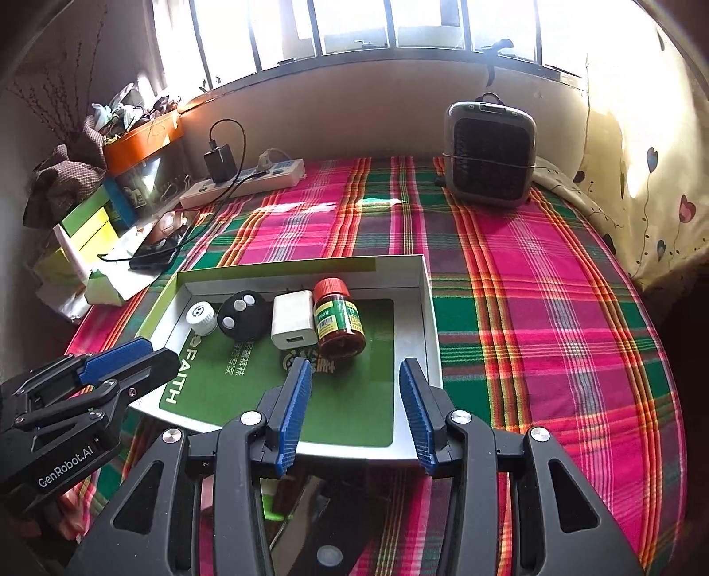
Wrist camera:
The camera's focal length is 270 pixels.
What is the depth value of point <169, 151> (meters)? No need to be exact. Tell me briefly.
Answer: Approximately 0.48 m.
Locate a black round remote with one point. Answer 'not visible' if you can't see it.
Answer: <243, 315>
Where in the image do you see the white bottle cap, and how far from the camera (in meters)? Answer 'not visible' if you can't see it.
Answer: <202, 316>, 0.21 m
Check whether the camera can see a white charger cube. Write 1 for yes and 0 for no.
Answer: 1
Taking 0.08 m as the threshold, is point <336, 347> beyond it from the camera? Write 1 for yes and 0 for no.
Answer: 1
